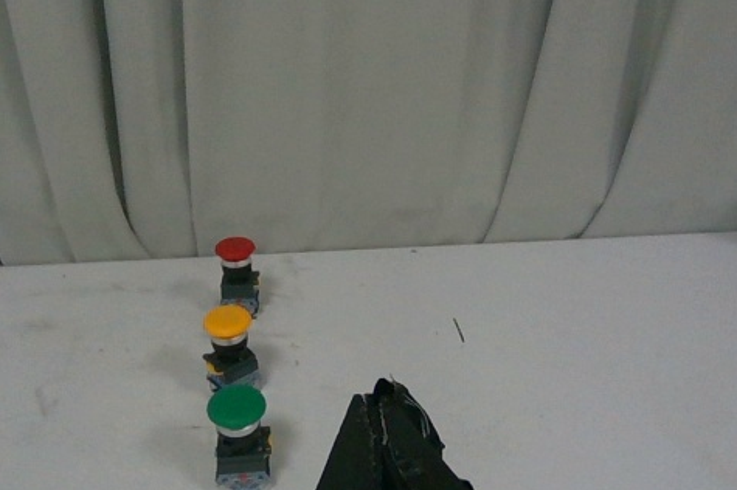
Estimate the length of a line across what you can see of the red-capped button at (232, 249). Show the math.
True size ≈ 3.6 cm
Opposite edges: (216, 254), (253, 244)
Size in the image = sqrt((253 - 216)^2 + (254 - 244)^2) = 38 px
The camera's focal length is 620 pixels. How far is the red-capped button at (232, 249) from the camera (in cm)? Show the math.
Distance from the camera = focal length * true size / size in the image = 620 * 3.6 / 38 = 58.7 cm
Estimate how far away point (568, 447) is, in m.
0.463
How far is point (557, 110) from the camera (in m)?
0.618
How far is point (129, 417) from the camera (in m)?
0.505
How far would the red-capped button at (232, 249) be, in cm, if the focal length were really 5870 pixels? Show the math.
Distance from the camera = focal length * true size / size in the image = 5870 * 3.6 / 38 = 556.1 cm
